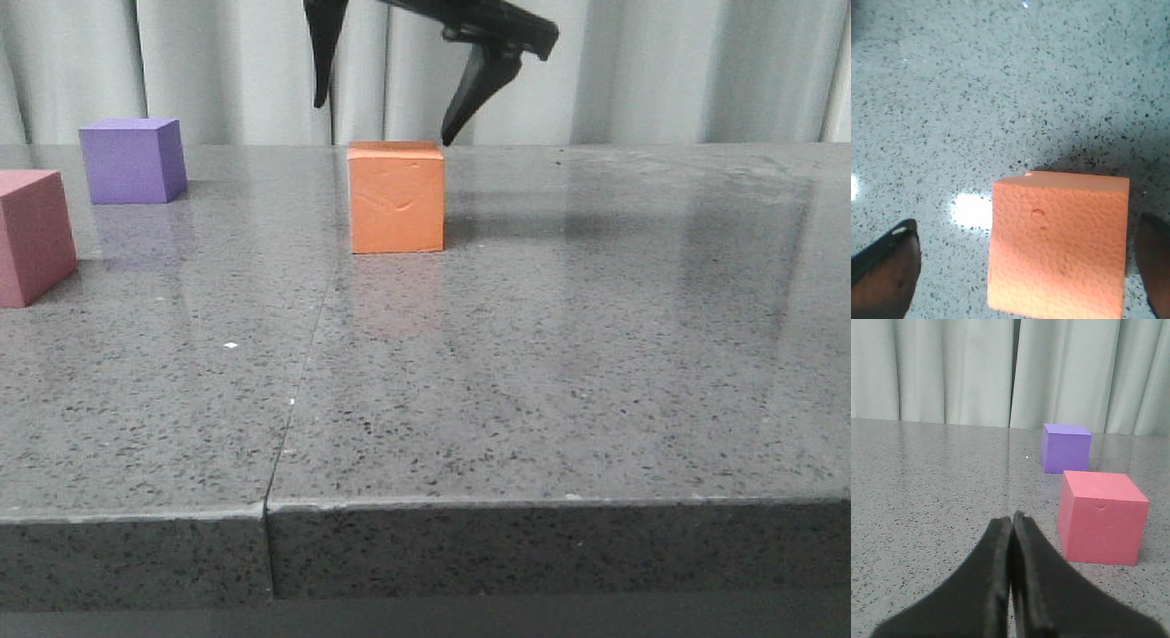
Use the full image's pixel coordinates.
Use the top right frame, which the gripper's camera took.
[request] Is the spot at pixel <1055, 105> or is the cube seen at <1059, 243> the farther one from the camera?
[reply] the spot at pixel <1055, 105>
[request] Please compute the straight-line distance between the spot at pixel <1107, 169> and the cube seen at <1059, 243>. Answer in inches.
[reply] 2.7 in
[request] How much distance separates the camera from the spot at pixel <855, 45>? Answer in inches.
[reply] 9.9 in
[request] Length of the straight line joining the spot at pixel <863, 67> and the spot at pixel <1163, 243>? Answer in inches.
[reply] 9.3 in
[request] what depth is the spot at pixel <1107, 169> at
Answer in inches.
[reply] 7.5 in
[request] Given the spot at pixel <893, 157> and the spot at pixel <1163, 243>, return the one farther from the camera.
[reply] the spot at pixel <893, 157>
